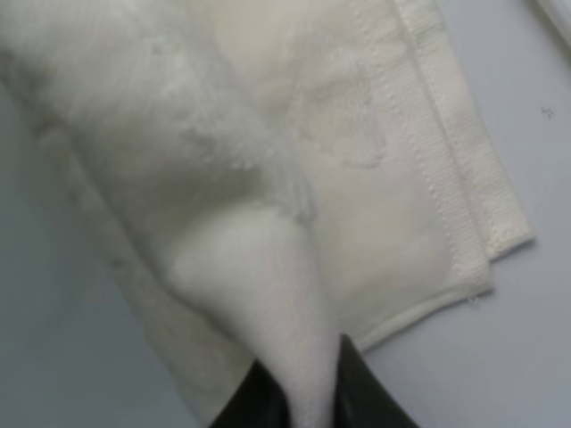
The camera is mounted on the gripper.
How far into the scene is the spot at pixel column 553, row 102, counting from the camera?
197 mm
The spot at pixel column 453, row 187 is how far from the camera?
186 mm
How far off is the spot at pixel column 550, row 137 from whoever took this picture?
197 mm
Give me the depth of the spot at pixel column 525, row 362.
202 mm
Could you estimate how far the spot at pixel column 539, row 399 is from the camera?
203 mm
